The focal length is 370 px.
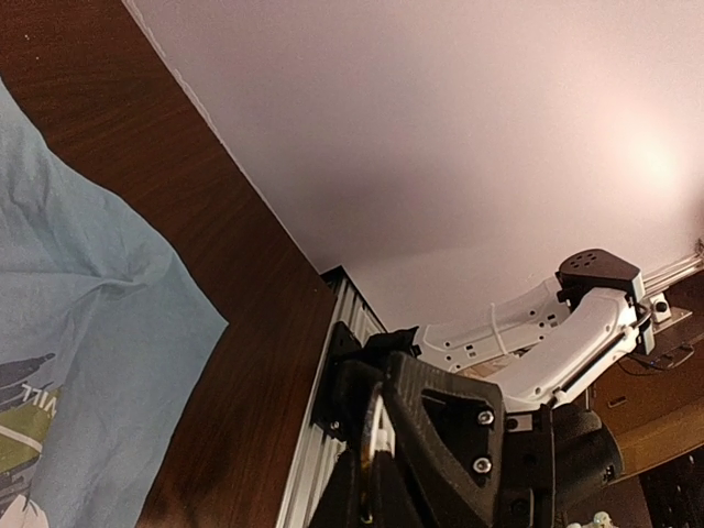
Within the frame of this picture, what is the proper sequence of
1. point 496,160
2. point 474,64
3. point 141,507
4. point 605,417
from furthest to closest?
point 605,417, point 496,160, point 474,64, point 141,507

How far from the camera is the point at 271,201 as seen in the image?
630 millimetres

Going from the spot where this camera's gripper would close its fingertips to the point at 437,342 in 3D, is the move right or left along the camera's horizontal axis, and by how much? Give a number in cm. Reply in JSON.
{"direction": "right", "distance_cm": 9.2}

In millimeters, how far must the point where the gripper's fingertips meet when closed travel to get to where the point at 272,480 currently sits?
321

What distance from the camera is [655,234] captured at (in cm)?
56.5

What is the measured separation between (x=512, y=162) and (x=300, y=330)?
1.382 feet

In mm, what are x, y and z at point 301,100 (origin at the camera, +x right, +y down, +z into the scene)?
(-93, -271, 527)

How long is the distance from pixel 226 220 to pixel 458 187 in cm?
36.6

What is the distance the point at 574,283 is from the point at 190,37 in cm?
65.4

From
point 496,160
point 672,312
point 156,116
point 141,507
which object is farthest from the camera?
point 672,312

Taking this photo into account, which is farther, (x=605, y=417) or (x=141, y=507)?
(x=605, y=417)

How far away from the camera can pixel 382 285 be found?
711mm

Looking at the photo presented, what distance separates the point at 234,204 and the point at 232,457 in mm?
332

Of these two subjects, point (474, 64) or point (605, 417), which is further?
point (605, 417)

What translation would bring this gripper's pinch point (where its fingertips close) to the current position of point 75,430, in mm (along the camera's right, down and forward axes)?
(-210, 61, 105)

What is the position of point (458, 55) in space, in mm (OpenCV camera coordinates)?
(142, -322, 467)

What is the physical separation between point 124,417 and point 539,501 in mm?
289

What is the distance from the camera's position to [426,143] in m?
0.550

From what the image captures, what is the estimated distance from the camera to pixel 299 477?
0.384 m

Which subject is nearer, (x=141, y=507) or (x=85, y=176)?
(x=141, y=507)

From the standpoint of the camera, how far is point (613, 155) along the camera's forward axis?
507 mm

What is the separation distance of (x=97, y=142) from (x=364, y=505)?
414 mm

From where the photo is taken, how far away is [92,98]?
0.312m

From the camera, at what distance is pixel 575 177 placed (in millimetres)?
542

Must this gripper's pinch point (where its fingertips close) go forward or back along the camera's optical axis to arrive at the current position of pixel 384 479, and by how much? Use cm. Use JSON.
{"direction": "back", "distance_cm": 1.8}

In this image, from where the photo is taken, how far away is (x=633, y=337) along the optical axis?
28.6cm

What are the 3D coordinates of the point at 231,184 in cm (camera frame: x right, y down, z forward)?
(-18.8, -13.1, 50.3)
